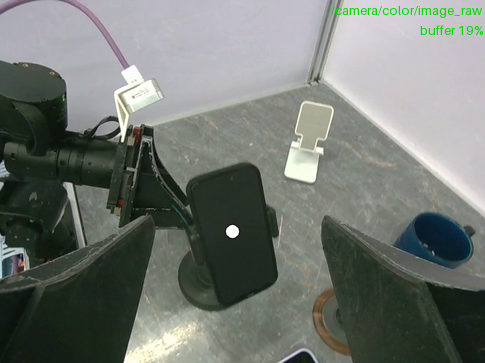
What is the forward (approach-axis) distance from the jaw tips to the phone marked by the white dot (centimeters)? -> Around 7.3 cm to go.
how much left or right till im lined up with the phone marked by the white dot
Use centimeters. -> Estimate: 0.6 cm to the left.
